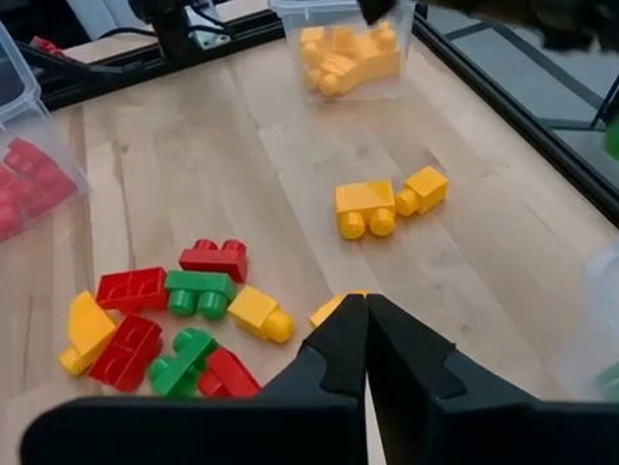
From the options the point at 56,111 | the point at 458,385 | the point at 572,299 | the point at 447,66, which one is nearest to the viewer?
the point at 458,385

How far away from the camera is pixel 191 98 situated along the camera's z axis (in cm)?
65.5

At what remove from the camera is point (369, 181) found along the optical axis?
505 millimetres

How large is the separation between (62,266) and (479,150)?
51.4 centimetres

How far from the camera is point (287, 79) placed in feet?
2.132

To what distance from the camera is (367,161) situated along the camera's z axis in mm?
524

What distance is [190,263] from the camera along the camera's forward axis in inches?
16.91

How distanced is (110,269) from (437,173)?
381 mm

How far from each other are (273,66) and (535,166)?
42.3cm

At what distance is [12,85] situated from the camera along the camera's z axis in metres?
0.620

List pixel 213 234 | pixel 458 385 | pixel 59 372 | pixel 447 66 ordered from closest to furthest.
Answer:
pixel 458 385, pixel 59 372, pixel 213 234, pixel 447 66

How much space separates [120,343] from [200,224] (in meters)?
0.166

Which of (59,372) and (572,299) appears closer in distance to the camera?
(572,299)

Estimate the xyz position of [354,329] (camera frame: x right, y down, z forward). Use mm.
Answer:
(9, 19, 81)

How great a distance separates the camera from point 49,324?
449mm

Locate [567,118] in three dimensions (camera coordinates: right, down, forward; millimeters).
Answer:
(1055, -463, 1655)

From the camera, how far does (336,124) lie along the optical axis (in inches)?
22.56

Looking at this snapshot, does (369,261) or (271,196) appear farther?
(271,196)

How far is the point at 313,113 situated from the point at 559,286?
38.0 cm

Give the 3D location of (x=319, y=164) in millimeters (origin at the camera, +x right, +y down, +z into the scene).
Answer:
(14, -86, 532)

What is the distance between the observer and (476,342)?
1.224 feet

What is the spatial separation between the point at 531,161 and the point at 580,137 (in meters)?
1.392

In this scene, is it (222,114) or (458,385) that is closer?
(458,385)
